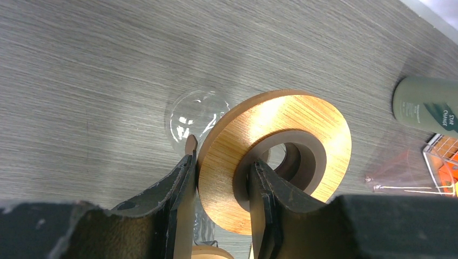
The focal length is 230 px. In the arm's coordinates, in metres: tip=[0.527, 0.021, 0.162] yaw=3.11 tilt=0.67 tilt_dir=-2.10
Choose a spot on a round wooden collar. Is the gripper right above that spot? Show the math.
Round wooden collar: pixel (283, 116)
Going straight down, the gripper lands at: (224, 158)
Gap right in the picture ≈ 0.023 m
Gap up in the picture ≈ 0.033 m
Picture right, in the arm's axes = (cos(yaw), sin(yaw)) = (cos(3.11), sin(3.11)) = (-1.000, 0.032)
Picture up, in the arm's axes = (-sin(yaw), cos(yaw)) = (-0.032, -1.000)
Move = gap right × picture right + gap up × picture up = 0.023 × (-1.000, 0.032) + 0.033 × (-0.032, -1.000) = (-0.024, -0.032) m
Target = tip + move = (0.527, 0.021) + (-0.024, -0.032) = (0.503, -0.011) m
Distance to move = √((-0.024)² + (-0.032)²) = 0.040 m
Lined up (within 0.02 m)? 0.040 ≥ 0.02, so no
